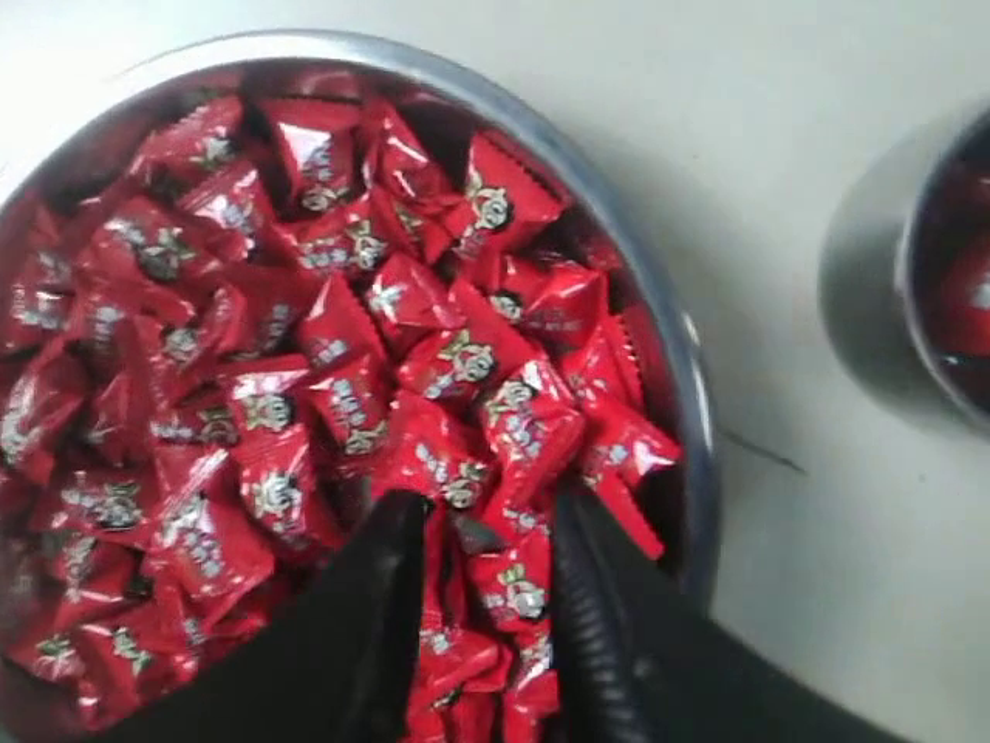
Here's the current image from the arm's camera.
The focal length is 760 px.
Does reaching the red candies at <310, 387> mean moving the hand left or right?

left

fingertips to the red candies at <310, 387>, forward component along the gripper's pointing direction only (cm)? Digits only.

9.6

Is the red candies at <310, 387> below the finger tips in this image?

no

